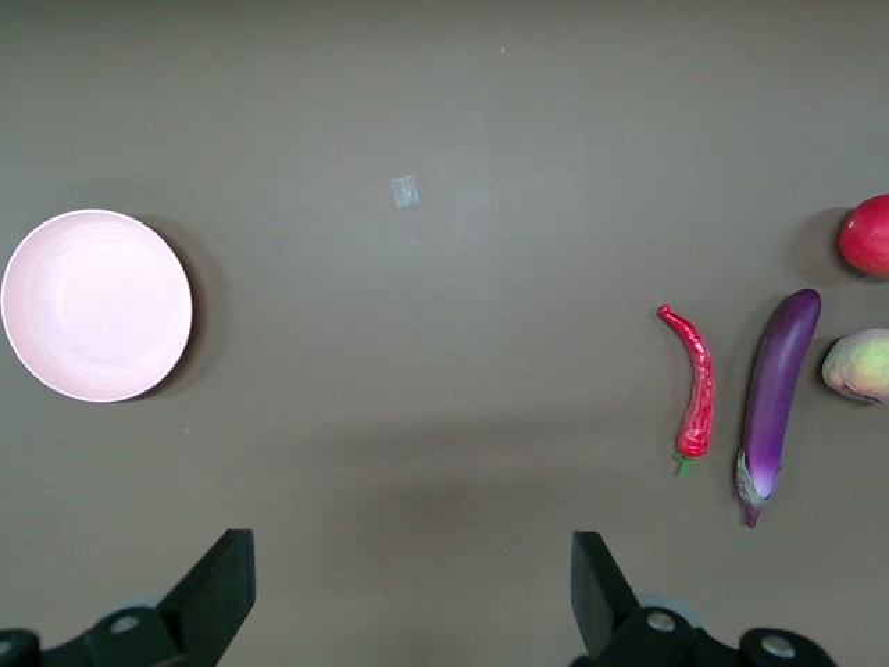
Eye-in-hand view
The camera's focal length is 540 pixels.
For a viewer looking at a mirror reflection of this photo, which item sits on the right-hand side, the pale yellow-green fruit near (x=856, y=364) or the red chili near (x=692, y=441)?
Answer:
the red chili
Copying the photo's arrangement of the red chili near (x=692, y=441) and the pale yellow-green fruit near (x=856, y=364) onto a shelf, which side would the red chili near (x=692, y=441) occupy, right or left?
Answer:
left
To lose sight of the purple eggplant as quickly as possible by panning, which way should the camera go, right or left?
Answer:
left
